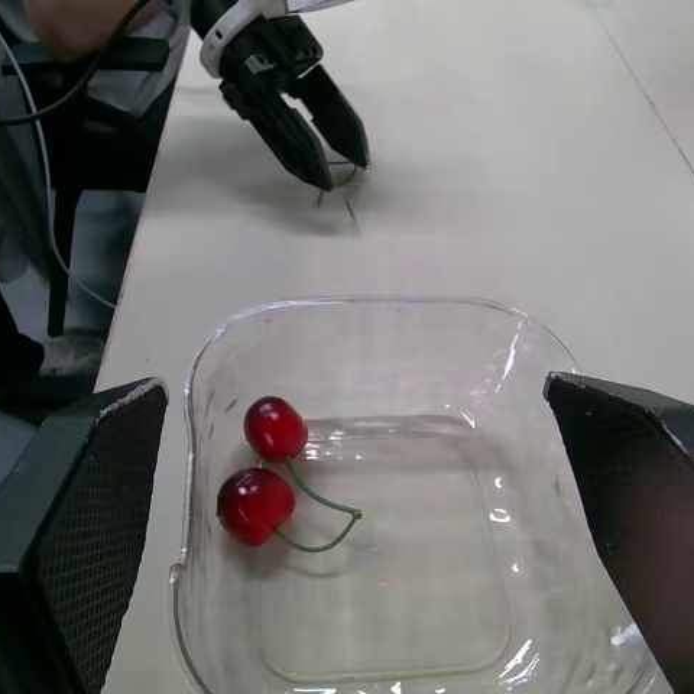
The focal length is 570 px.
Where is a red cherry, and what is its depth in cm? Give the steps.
Location: (255, 498)
Edges: (226, 530), (279, 477)
Size in the image = sqrt((279 - 226)**2 + (530 - 477)**2) = 75 px
Physical size ~ 3.1 cm
Distance = focal length * physical size / size in the image = 570 * 3.1 / 75 = 23.6 cm
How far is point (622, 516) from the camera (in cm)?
7.8
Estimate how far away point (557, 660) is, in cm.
21.8
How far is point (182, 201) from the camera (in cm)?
38.1
